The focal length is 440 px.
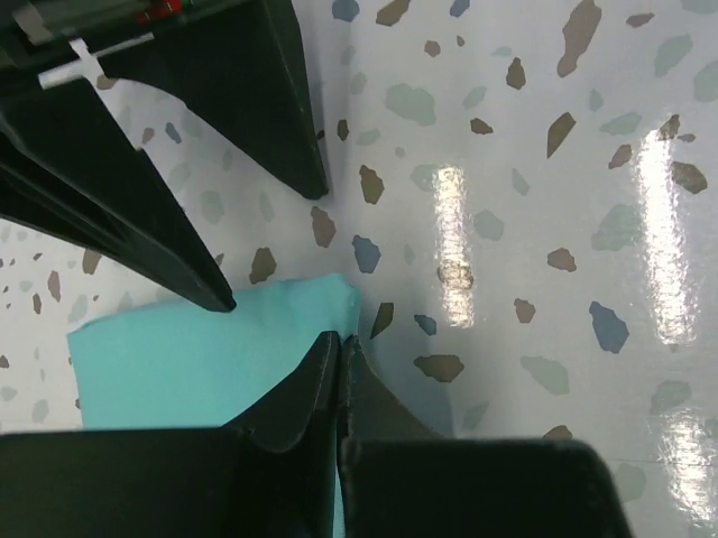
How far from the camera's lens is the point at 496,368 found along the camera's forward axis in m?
0.18

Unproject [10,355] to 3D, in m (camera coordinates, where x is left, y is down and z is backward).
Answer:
(0.242, 0.057, -0.294)

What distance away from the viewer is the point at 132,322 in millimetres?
244

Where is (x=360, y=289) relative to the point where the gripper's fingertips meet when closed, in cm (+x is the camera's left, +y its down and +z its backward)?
(-0.6, -1.7, -5.3)

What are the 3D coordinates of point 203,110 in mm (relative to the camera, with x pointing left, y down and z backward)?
(70, -70, -188)

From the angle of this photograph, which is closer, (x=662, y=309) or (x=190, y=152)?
(x=662, y=309)

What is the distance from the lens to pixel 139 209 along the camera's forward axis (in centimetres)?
11.6

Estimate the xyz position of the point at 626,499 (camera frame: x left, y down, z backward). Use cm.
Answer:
(-9.5, 8.3, -15.7)

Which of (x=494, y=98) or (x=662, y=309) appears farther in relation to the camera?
(x=494, y=98)

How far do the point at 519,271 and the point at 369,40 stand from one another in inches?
5.07

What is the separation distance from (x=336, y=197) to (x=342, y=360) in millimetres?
108

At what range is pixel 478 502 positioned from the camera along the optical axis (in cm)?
3.1

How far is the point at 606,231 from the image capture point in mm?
164

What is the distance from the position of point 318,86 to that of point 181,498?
214 millimetres

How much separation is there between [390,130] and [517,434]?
0.462 ft

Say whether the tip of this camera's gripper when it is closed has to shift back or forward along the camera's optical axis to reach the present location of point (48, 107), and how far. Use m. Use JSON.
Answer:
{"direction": "back", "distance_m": 0.052}

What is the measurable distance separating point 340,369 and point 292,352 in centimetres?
9.7

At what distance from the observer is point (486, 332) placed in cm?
17.9

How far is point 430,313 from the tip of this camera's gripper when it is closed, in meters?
0.05

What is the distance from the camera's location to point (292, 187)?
0.648 feet

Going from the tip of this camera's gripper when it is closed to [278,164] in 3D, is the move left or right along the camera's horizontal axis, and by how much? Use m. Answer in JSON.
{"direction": "left", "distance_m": 0.030}

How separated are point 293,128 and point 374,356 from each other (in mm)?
104

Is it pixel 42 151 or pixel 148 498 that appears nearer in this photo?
pixel 148 498

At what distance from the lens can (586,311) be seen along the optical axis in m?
0.17

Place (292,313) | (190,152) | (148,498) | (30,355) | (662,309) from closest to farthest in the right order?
(148,498) < (662,309) < (292,313) < (190,152) < (30,355)

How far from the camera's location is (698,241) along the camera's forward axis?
0.503 ft

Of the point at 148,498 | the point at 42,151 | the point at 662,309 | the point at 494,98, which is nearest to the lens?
the point at 148,498
